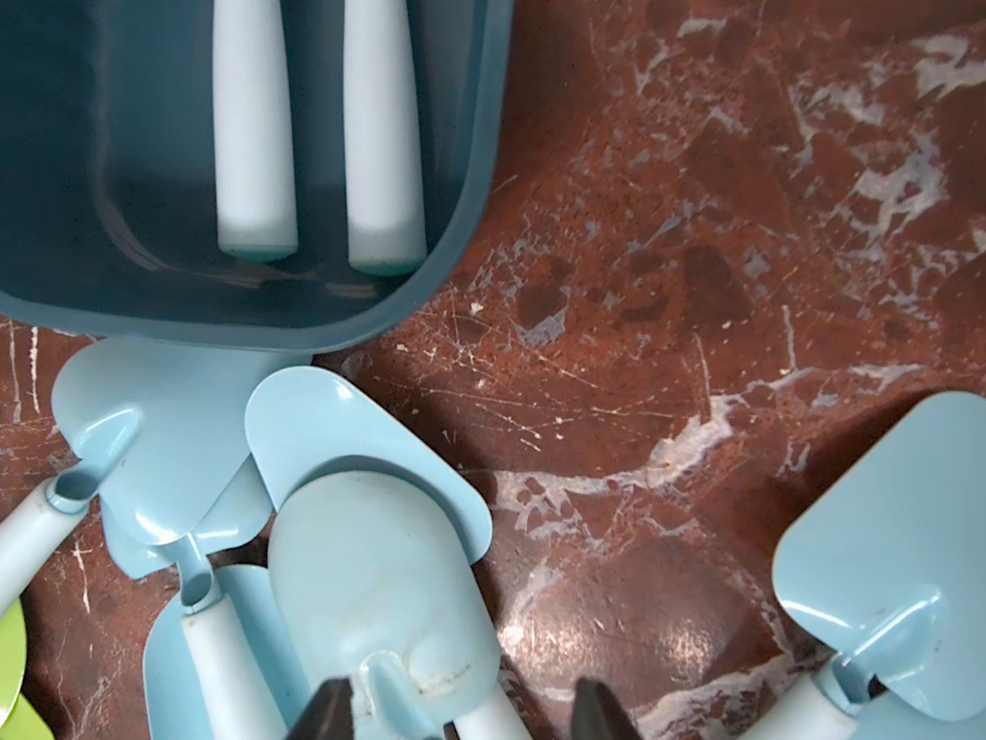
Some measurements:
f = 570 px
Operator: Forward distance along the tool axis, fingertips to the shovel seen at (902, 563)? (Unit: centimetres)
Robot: 7.0 cm.
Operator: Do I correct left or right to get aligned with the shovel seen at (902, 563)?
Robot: Right.
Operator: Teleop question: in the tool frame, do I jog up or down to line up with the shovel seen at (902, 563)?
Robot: Down.
